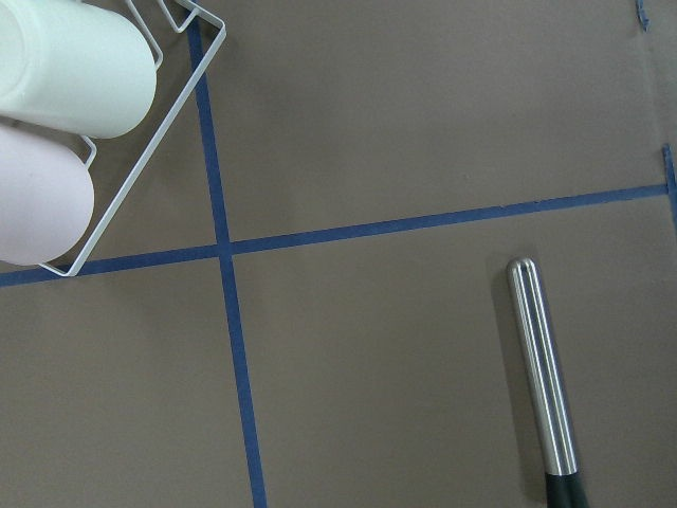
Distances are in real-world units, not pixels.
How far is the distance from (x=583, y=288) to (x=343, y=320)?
0.699 feet

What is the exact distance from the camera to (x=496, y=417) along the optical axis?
1.342 ft

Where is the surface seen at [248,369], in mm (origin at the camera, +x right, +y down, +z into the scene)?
(-71, 88, 383)

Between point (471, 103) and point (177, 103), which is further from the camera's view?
point (471, 103)

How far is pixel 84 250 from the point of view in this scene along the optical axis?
0.363 metres

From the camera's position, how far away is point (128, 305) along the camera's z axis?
14.69 inches

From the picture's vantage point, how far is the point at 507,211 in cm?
42.3

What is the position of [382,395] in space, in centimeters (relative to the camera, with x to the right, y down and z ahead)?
(3.5, 11.2, 39.7)

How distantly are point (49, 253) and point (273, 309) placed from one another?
0.536 feet

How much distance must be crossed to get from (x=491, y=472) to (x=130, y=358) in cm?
30.2

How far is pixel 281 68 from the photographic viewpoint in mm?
403

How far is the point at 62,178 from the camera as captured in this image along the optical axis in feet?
0.872

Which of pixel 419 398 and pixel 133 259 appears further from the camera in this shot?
pixel 419 398

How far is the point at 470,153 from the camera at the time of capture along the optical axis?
0.421 meters

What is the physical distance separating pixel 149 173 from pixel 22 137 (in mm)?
134

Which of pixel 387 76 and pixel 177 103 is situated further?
pixel 387 76

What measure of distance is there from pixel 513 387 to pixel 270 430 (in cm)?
20.4

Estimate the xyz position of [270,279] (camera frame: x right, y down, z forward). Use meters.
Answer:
(-0.055, 0.018, 0.390)

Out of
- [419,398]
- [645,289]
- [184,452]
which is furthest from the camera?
[645,289]

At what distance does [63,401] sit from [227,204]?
189mm

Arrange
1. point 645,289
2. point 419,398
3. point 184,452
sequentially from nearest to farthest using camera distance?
point 184,452 → point 419,398 → point 645,289

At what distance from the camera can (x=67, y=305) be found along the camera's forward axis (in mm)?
367

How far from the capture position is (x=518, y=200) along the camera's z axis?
0.425m
